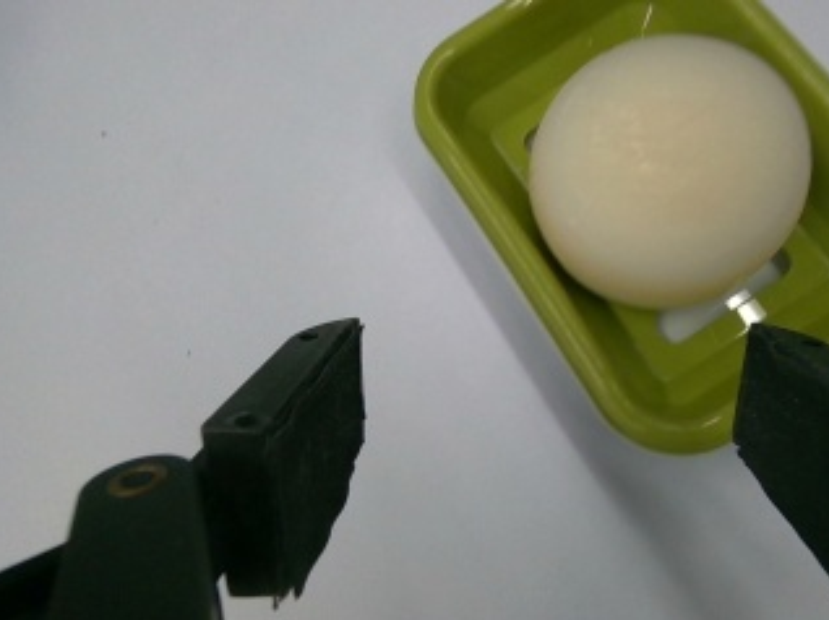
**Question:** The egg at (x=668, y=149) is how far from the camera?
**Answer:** It's 0.130 metres away.

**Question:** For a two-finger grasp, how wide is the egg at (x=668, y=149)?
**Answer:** 0.064 metres or so.

